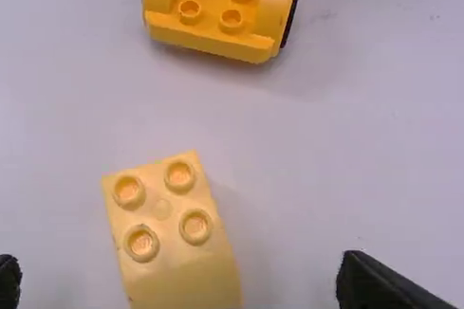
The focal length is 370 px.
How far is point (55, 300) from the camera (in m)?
0.12
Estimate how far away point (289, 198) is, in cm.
13.1
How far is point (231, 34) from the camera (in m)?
0.14
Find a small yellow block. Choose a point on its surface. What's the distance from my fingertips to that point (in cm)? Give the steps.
Where the fingertips would meet: at (181, 274), depth ≈ 9.5 cm
Small yellow block: at (174, 251), depth ≈ 10.6 cm
Ahead = object depth - fingertip depth = 10.6 - 9.5 = 1.1 cm
Right of the fingertips ≈ -0.2 cm
Down from the fingertips ≈ -0.3 cm
Distance = sqrt(ahead^2 + right^2 + down^2) = sqrt(1.1^2 + (-0.2)^2 + (-0.3)^2) = 1.2 cm
